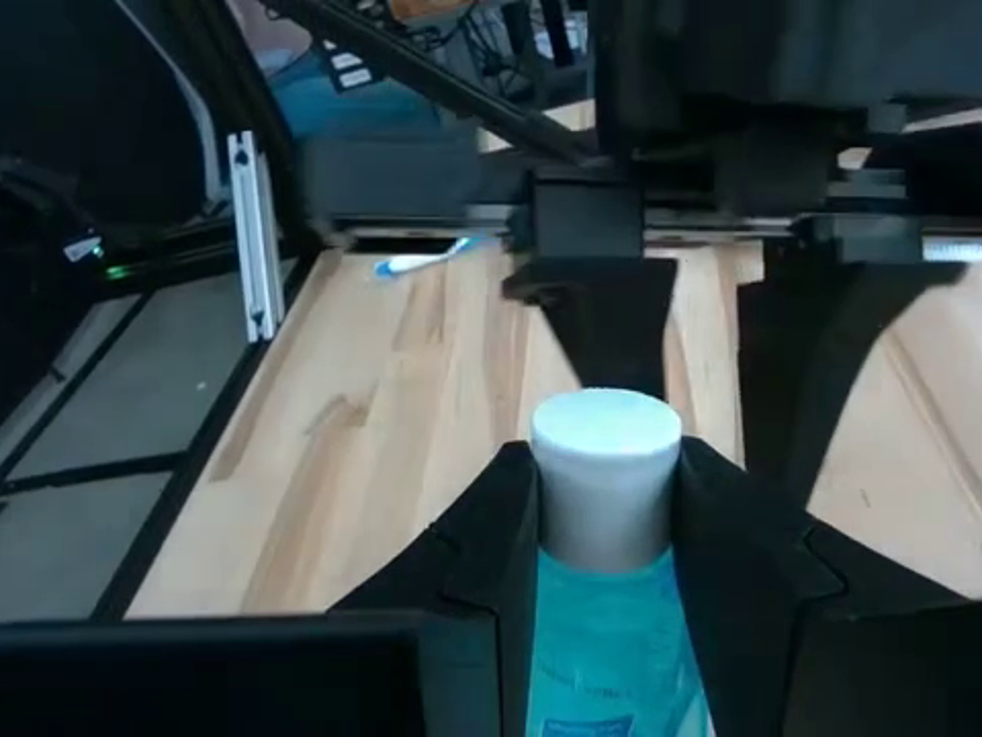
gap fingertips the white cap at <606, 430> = 0.6 in.
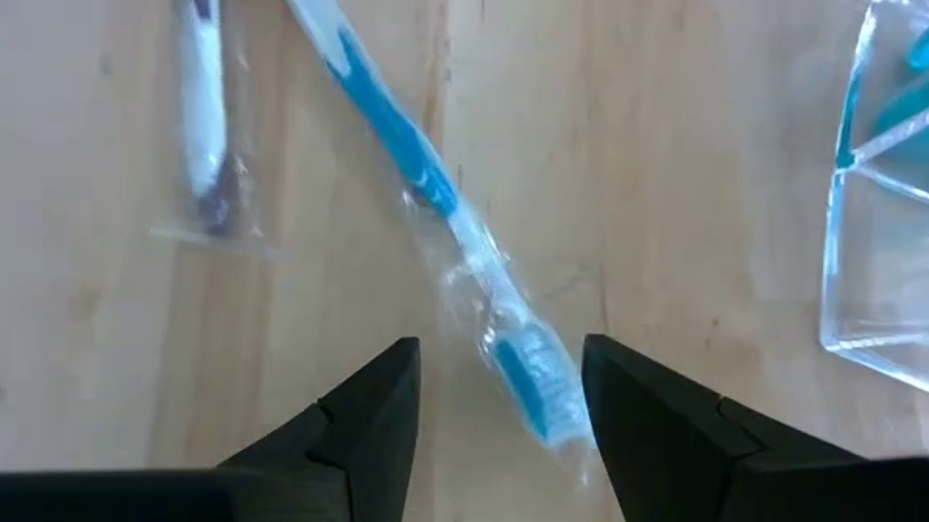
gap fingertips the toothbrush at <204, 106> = 4.3 in.
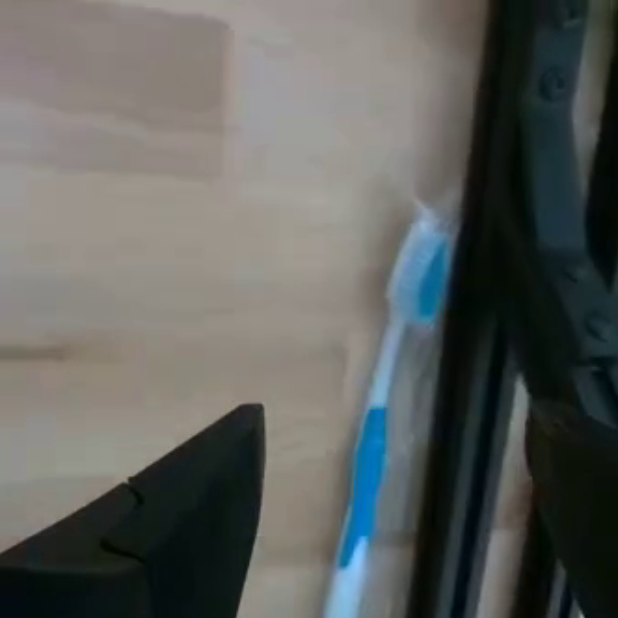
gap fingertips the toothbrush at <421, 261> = 3.8 in.
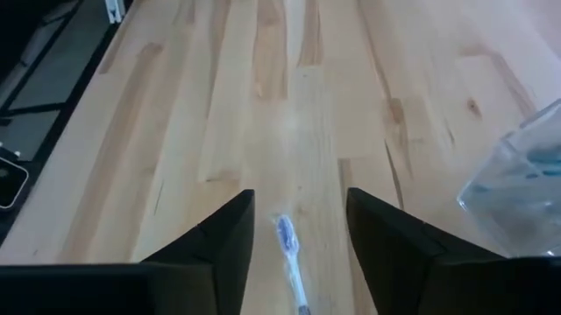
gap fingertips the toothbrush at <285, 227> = 5.0 in.
